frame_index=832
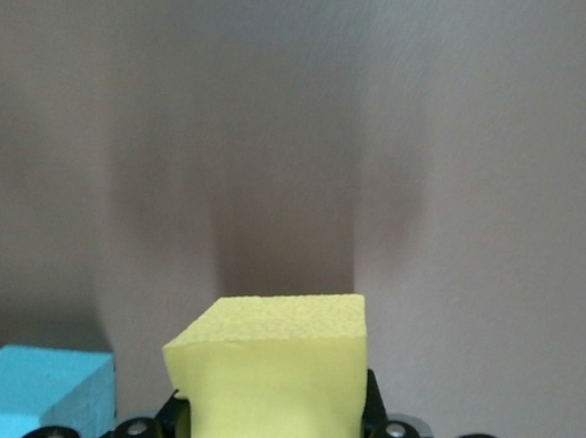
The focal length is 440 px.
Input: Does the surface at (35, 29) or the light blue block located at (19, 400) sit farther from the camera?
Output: surface at (35, 29)
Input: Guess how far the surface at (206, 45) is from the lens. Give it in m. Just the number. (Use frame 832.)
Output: 0.207
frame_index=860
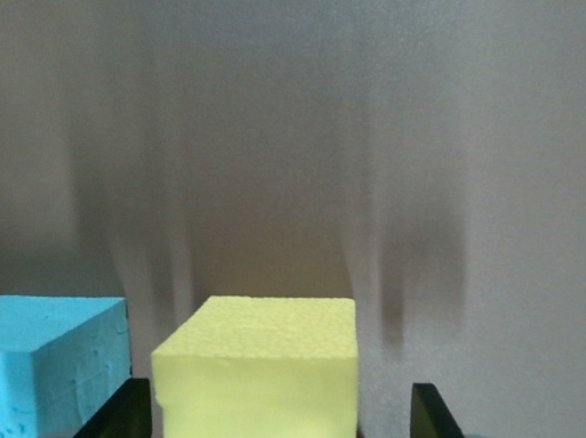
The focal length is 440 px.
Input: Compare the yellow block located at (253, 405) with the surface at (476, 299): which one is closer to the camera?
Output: yellow block located at (253, 405)
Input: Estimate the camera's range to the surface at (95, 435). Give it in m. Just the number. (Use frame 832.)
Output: 0.209
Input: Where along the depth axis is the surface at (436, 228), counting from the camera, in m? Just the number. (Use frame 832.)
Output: 0.204
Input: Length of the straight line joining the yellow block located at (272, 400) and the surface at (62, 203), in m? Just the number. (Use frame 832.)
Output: 0.158
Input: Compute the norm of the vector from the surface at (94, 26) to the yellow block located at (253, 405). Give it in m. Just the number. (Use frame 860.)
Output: 0.156
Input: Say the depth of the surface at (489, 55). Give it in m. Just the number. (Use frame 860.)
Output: 0.164
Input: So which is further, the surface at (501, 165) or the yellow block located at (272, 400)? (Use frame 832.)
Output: surface at (501, 165)
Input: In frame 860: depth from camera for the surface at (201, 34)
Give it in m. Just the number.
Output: 0.175
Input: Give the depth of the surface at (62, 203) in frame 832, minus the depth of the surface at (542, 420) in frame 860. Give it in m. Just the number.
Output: 0.048
